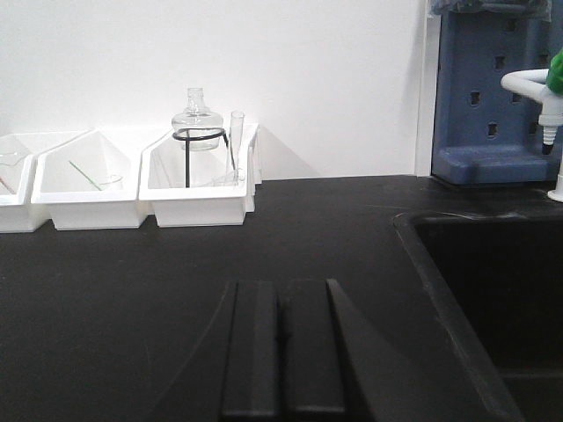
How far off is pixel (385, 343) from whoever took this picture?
8.6 cm.
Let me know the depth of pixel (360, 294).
45.5 cm.
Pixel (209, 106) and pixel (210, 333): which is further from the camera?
Pixel (209, 106).
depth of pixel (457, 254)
61.6 cm.
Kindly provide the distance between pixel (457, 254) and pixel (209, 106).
48.5 cm.
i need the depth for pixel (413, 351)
37.3 cm.
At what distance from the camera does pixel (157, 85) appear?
78.2 cm.
